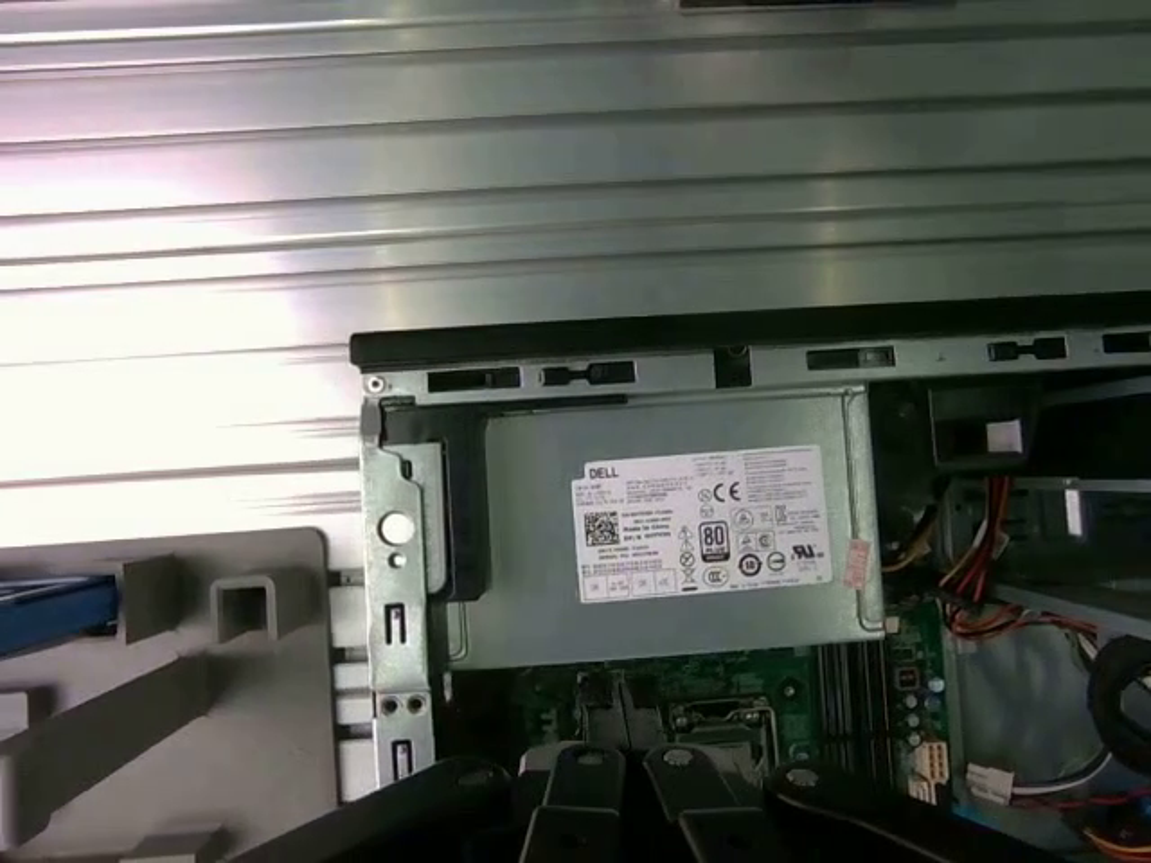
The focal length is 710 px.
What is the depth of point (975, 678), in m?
0.37
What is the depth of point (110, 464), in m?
0.37
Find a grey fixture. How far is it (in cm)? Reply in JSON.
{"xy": [200, 727], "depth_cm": 35.7}
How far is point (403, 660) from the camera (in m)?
0.20
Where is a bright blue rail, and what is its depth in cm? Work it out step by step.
Pixel: (45, 612)
Endpoints: (55, 578), (61, 643)
Span in the image = √((61 - 55)² + (643 - 578)²) = 65 px
Actual span ≈ 2.7 cm
Depth = focal length × actual span / span in the image = 710 × 2.7 / 65 = 29.5 cm
